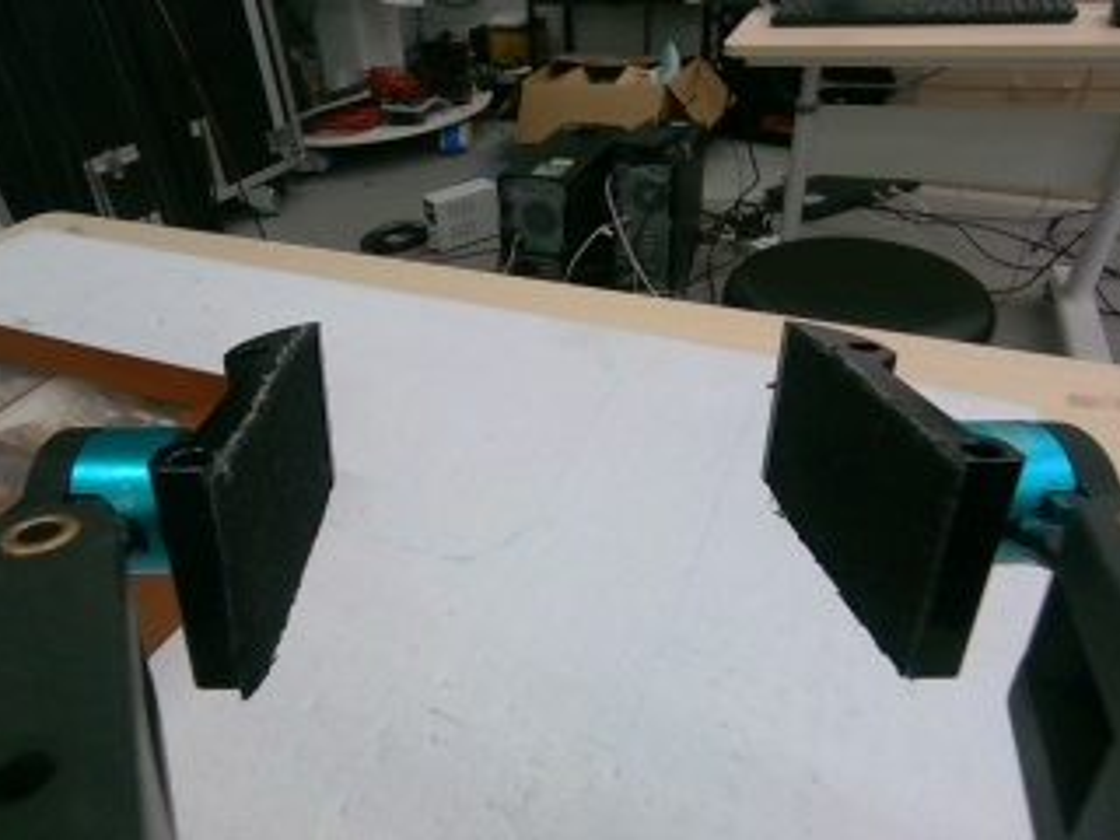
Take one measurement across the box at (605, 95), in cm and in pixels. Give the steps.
Physical size: about 67.7 cm
Edge pixels: (523, 103), (721, 84)
Apparent size = sqrt((721 - 523)^2 + (103 - 84)^2) = 199 px
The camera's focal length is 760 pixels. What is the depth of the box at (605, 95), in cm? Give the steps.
Depth = focal length * physical size / apparent size = 760 * 67.7 / 199 = 258.6 cm
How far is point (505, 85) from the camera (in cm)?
307.4
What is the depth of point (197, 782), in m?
0.252
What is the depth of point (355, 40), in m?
2.863
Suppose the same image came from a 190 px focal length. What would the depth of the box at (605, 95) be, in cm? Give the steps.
Depth = focal length * physical size / apparent size = 190 * 67.7 / 199 = 64.6 cm
